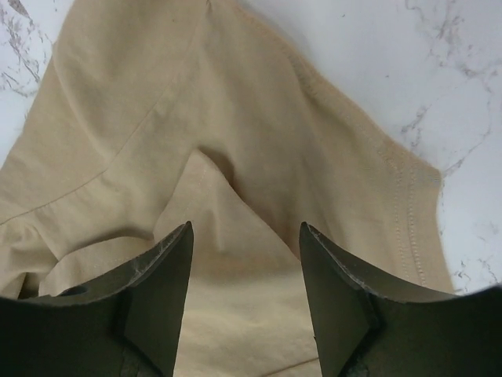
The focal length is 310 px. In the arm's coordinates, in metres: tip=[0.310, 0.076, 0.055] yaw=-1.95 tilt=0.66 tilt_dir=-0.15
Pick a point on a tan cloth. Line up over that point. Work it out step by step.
Tan cloth: pixel (176, 113)
Going straight down, the gripper lands at: (256, 211)
Error right in the picture: about -0.049 m
Error up in the picture: about 0.057 m
Picture right, in the arm's axes = (cos(yaw), sin(yaw)) = (cos(-1.95), sin(-1.95)) = (-0.370, -0.929)
Picture up, in the arm's axes = (-sin(yaw), cos(yaw)) = (0.929, -0.370)
Move = error right * picture right + error up * picture up = -0.049 * (-0.370, -0.929) + 0.057 * (0.929, -0.370) = (0.071, 0.024) m
Target = tip + move = (0.310, 0.076) + (0.071, 0.024) = (0.381, 0.100) m
Distance to move = sqrt(0.071^2 + 0.024^2) = 0.075 m
Lined up already (within 0.02 m)? 0.075 >= 0.02, so no
